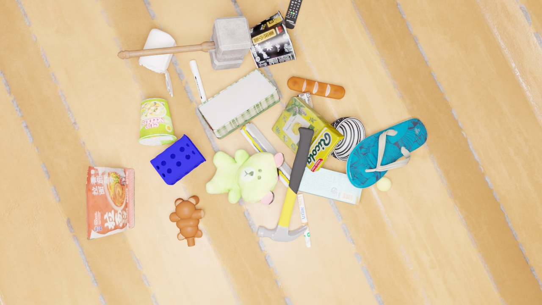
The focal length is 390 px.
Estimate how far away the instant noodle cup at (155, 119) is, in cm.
103.3
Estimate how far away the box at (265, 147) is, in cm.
105.5
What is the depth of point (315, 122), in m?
1.002
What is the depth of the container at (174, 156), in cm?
102.9
